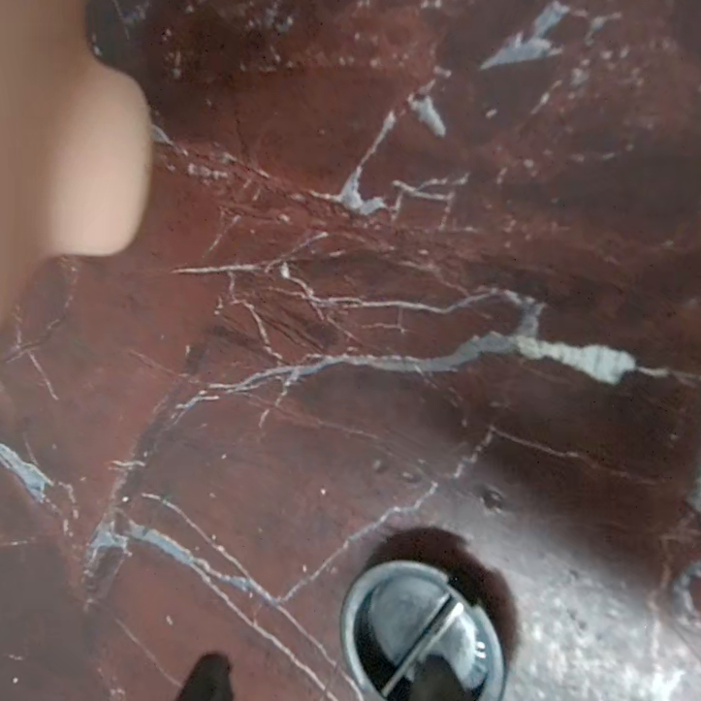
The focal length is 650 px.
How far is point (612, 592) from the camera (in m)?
0.124
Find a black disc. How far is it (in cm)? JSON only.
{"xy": [420, 619], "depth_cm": 14.2}
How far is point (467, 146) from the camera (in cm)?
13.0
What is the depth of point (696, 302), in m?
0.114
